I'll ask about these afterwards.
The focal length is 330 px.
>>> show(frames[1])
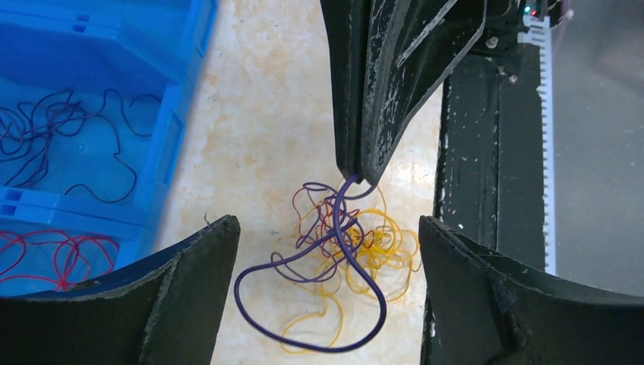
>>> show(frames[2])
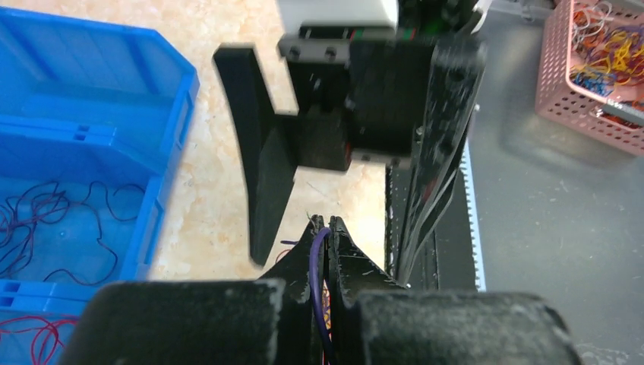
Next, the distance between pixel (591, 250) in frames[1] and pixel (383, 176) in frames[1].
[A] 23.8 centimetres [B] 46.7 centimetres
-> A
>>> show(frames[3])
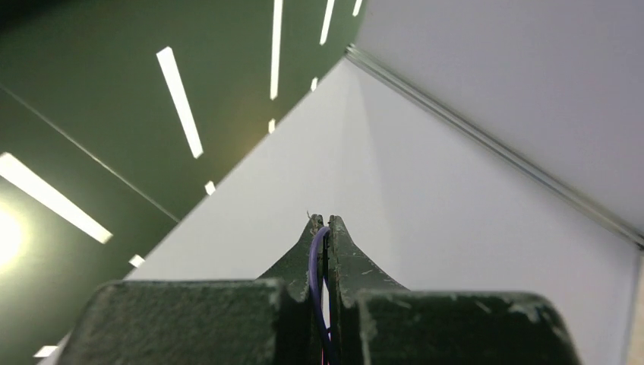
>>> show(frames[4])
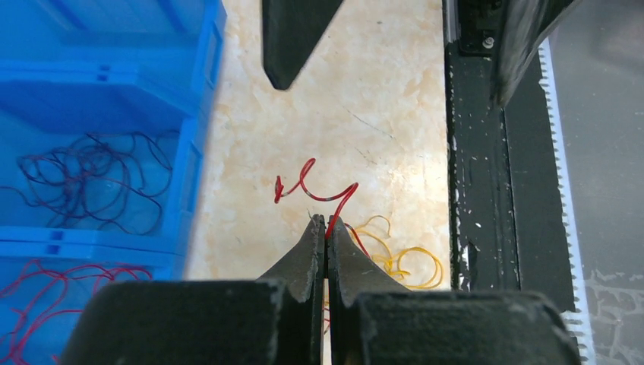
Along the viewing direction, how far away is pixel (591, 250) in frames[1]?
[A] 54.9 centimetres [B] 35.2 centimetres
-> B
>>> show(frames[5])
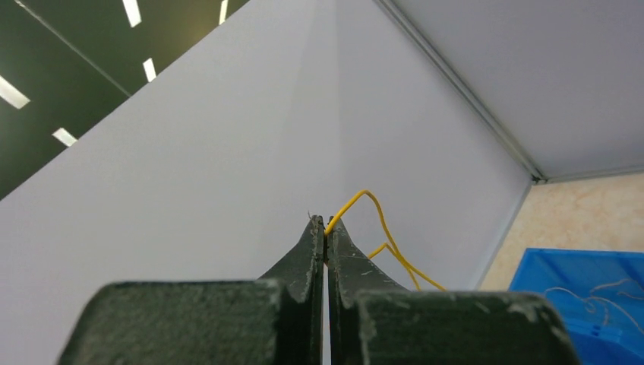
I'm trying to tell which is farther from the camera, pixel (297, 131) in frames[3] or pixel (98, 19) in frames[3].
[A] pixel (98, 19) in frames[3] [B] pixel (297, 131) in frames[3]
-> A
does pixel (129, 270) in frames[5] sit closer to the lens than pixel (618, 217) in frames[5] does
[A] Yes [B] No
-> A
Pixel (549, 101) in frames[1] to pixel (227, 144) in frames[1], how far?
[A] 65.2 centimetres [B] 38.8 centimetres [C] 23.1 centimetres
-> B
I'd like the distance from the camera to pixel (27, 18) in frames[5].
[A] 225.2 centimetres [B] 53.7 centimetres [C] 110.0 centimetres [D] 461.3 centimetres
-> A
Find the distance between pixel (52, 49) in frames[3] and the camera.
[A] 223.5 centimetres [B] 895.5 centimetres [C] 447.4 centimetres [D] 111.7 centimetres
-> D
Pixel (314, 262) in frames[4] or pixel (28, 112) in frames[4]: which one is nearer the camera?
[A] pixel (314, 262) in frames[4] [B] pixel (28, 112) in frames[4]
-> A
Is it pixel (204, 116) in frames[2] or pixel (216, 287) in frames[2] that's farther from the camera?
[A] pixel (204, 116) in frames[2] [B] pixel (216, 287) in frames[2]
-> A
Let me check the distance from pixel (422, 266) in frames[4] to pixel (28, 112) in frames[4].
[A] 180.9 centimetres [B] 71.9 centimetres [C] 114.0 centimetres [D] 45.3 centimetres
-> D
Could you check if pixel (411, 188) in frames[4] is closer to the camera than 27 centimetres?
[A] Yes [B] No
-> B
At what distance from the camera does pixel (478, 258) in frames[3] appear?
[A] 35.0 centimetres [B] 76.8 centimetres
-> B
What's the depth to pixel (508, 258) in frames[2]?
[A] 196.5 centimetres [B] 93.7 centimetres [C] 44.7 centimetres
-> C
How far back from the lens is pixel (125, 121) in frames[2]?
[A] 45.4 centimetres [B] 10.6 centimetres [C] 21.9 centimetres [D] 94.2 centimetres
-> A
